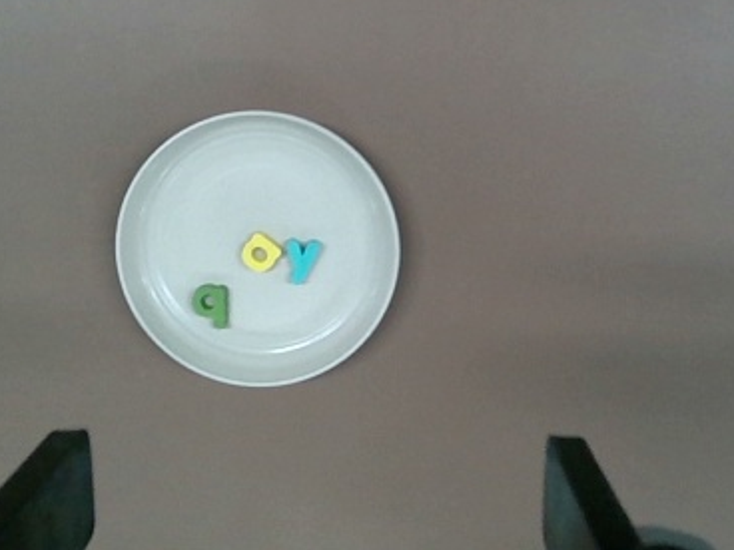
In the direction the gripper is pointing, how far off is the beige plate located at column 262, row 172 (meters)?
Roughly 0.394 meters ahead of the tips.
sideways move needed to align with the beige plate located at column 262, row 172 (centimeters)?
For the beige plate located at column 262, row 172: 6.7 centimeters to the left.
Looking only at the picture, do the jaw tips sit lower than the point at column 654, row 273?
Yes.
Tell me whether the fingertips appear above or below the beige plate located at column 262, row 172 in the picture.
The fingertips appear below the beige plate located at column 262, row 172 in the picture.
